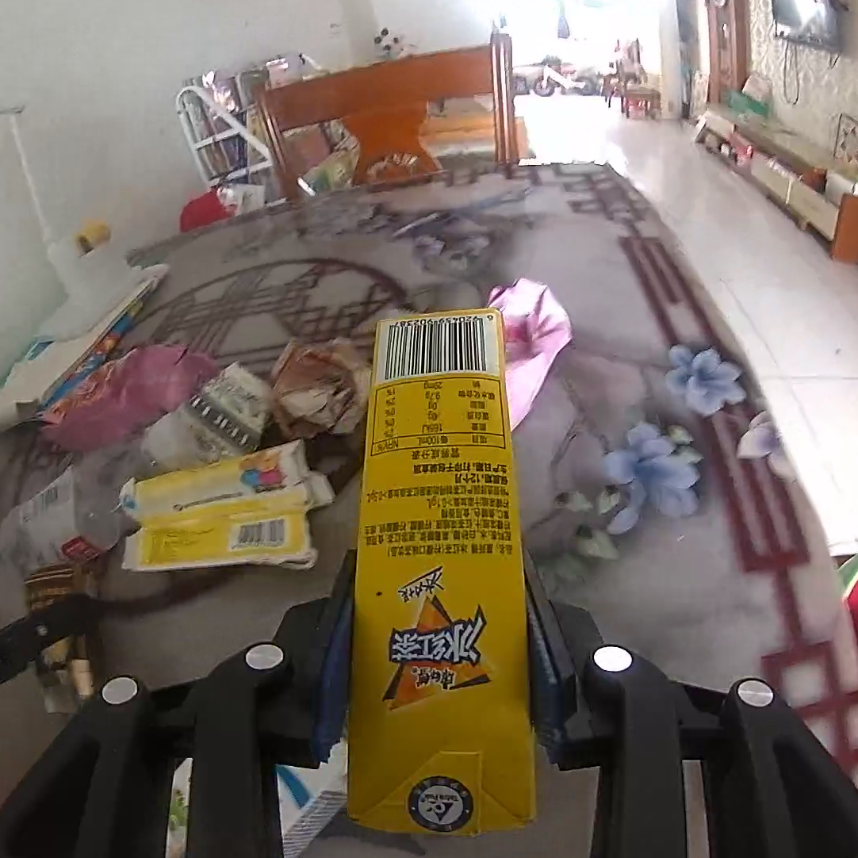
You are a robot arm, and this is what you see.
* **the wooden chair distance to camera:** 0.63 meters
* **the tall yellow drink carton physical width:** 0.04 meters
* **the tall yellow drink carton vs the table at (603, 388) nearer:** the tall yellow drink carton
